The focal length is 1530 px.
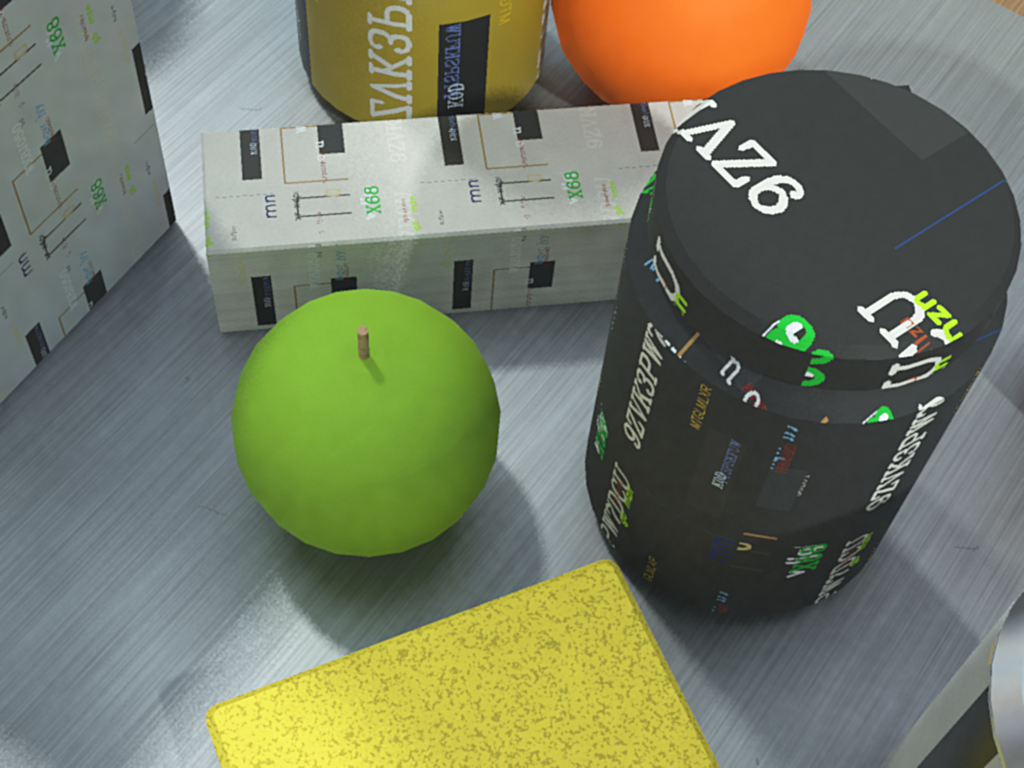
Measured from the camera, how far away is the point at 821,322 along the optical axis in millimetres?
288

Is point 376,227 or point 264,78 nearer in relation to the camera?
point 376,227

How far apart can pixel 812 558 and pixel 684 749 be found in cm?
5.3

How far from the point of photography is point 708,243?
0.296 metres

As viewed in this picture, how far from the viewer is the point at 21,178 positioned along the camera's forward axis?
1.194ft

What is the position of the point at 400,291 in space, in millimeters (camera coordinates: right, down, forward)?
(-30, -25, 416)

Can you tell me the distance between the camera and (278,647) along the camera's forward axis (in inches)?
14.71

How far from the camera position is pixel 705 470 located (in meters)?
0.328

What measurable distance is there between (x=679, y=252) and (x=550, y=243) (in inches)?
4.48

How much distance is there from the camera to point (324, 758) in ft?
1.095

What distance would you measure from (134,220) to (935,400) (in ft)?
0.738

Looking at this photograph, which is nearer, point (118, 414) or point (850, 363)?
point (850, 363)

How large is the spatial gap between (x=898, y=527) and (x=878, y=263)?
12.5cm

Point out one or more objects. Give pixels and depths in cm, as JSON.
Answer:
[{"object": "jar", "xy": [793, 334], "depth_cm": 28.6}]

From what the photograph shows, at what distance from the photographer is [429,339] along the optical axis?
14.01 inches

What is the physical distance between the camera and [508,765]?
1.100 feet

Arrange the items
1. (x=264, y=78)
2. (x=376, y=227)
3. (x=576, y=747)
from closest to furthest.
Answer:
(x=576, y=747), (x=376, y=227), (x=264, y=78)

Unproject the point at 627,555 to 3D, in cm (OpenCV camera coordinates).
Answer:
(2.9, 4.3, 38.2)
